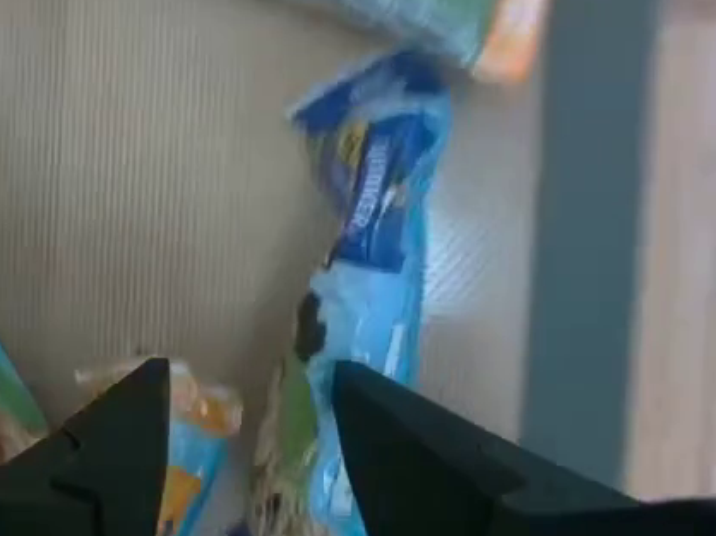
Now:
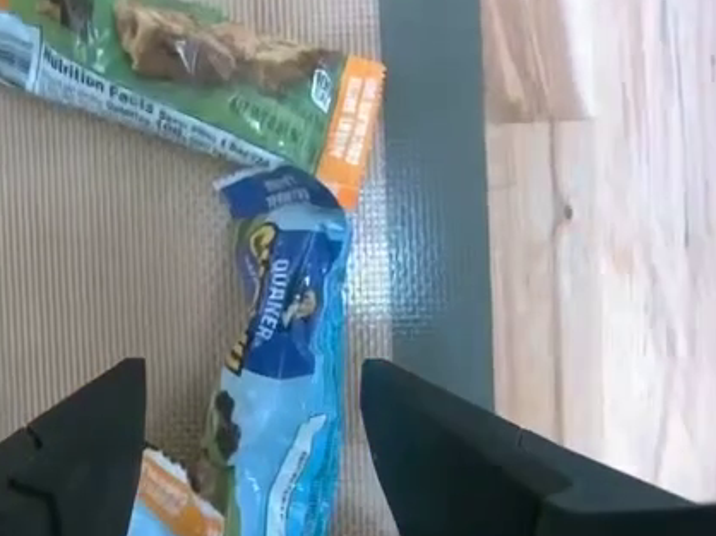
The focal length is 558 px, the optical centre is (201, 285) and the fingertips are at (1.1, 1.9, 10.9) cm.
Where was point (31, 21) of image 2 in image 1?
out of view
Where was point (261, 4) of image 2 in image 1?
out of view
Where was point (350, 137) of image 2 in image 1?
[525, 1]
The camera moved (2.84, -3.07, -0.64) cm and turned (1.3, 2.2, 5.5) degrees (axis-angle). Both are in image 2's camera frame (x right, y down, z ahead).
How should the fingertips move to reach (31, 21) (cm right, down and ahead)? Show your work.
In image 1: out of view, so can't triangulate
Depth by eye ≈ 12.4 cm
Right of the camera = (x - centre x) * depth / focal length = (31 - 201) * 12.4 / 558 = -3.8 cm
Down from the camera = (y - centre y) * depth / focal length = (21 - 285) * 12.4 / 558 = -5.9 cm
Offset = (right, down, depth) - fingertips = (-3.8, -5.9, 12.4) - (1.1, 1.9, 10.9) = (-4.9, -7.8, 1.5) cm
Between the fingers? no
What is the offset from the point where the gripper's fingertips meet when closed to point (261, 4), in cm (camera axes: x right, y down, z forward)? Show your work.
In image 1: out of view, so can't triangulate
Depth by eye ≈ 14.2 cm
Right of the camera = (x - centre x) * depth / focal length = (261 - 201) * 14.2 / 558 = 1.5 cm
Down from the camera = (y - centre y) * depth / focal length = (4 - 285) * 14.2 / 558 = -7.2 cm
Offset = (right, down, depth) - fingertips = (1.5, -7.2, 14.2) - (1.1, 1.9, 10.9) = (0.4, -9.1, 3.3) cm
Between the fingers? no
